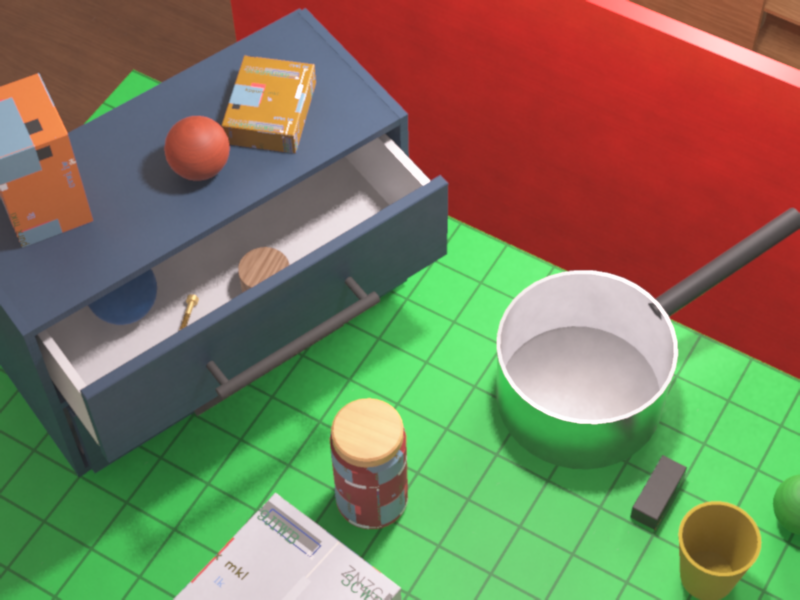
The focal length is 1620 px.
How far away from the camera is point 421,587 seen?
1.499 meters

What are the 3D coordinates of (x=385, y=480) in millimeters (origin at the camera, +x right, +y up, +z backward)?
(-13, -162, -1451)

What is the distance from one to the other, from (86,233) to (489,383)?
44.0cm

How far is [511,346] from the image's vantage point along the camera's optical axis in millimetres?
1615

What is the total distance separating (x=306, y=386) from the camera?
162.1 centimetres

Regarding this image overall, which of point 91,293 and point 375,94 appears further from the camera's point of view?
point 375,94

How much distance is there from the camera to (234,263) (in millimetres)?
1541

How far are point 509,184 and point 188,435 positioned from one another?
1.950 feet

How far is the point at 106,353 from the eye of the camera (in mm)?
1487

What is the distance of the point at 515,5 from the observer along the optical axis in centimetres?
173.8

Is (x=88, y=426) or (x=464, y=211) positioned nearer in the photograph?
(x=88, y=426)

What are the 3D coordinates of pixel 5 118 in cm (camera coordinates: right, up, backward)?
(-32.4, 14.9, -133.2)

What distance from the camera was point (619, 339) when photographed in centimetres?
164.0

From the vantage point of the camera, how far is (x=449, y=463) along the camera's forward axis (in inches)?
61.82

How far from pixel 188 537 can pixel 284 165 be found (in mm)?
367

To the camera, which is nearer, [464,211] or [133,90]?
[133,90]

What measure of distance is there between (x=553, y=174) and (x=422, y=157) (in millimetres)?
199
